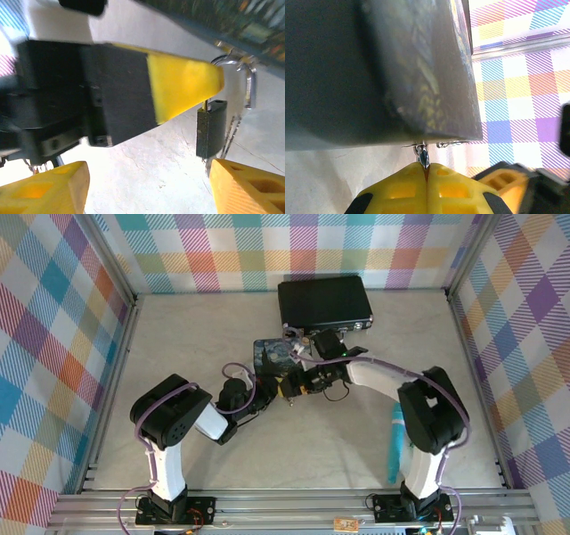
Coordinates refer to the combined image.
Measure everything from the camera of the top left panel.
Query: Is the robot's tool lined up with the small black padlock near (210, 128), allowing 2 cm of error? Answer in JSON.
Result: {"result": false}
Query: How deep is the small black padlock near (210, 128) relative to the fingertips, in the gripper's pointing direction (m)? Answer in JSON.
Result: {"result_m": 0.022}
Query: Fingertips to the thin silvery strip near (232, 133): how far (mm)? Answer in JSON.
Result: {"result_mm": 88}
